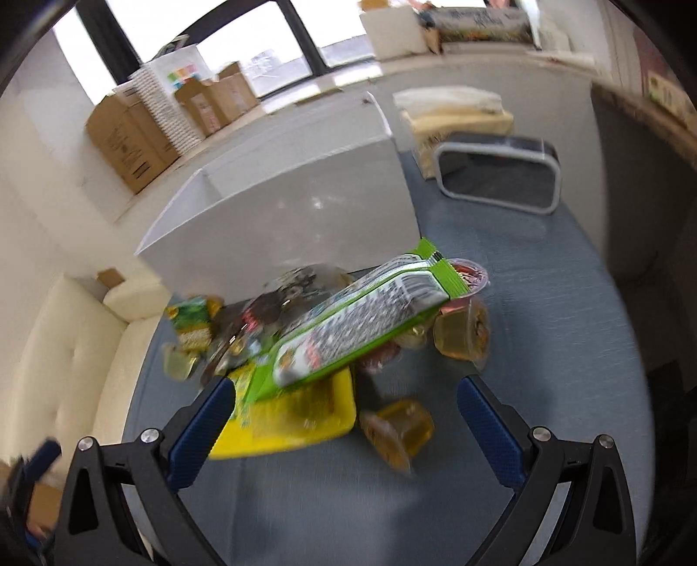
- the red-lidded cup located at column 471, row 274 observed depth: 6.8 inches
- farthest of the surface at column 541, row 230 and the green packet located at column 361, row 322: the surface at column 541, row 230
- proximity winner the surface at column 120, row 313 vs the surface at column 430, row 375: the surface at column 430, row 375
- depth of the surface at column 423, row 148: 10.6 inches
